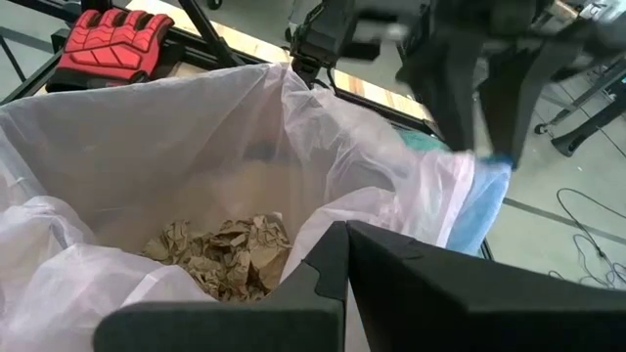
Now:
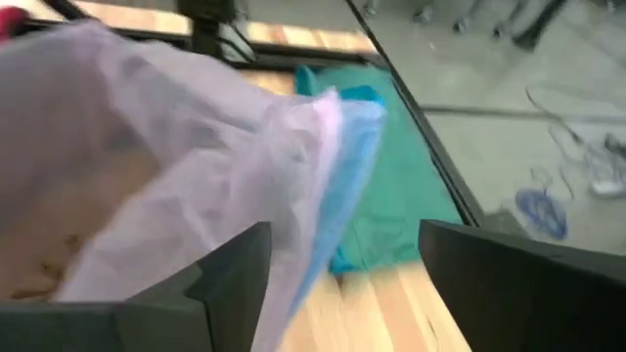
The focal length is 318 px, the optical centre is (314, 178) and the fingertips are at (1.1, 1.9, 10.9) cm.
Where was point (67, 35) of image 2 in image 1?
[266, 68]
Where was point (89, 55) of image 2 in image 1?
[276, 86]
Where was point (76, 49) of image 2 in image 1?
[268, 79]
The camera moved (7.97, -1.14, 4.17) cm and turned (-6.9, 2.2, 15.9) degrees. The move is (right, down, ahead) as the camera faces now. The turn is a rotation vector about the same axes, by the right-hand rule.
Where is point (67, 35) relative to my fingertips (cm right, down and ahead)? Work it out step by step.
In image 1: (266, 68)
Lens distortion: small
With the camera's turn undone = (266, 68) rotated by (6.9, -2.2, -15.9) degrees = (215, 43)
Shift in x = 215 - 67 = 148 px
Pixels from centre = 215 - 314 = -99 px
Depth = (focal length · move right - pixels from centre · move ahead) / shift = (318 · 7.97 - (-99) · 4.17) / 148 = (2534.46 - (-412.83)) / 148 = 2947.29 / 148 = 19.9 cm
Right of the camera ≈ -15.7 cm
Down from the camera ≈ -9.0 cm
Offset = (right, down, depth) - fingertips = (-15.7, -9.0, 19.9) - (1.1, 1.9, 10.9) = (-16.8, -10.9, 9.0) cm
If I closed now, would that point be between the fingertips? no
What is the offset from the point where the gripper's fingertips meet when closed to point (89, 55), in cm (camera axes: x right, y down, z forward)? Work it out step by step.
In image 1: (276, 86)
Lens distortion: small
With the camera's turn undone = (276, 86) rotated by (6.9, -2.2, -15.9) degrees = (231, 59)
Shift in x = 231 - 89 = 142 px
Pixels from centre = 231 - 314 = -83 px
Depth = (focal length · move right - pixels from centre · move ahead) / shift = (318 · 7.97 - (-83) · 4.17) / 142 = (2534.46 - (-346.11)) / 142 = 2880.57 / 142 = 20.3 cm
Right of the camera ≈ -14.5 cm
Down from the camera ≈ -8.0 cm
Offset = (right, down, depth) - fingertips = (-14.5, -8.0, 20.3) - (1.1, 1.9, 10.9) = (-15.6, -9.9, 9.4) cm
If I closed now, would that point be between the fingertips? no
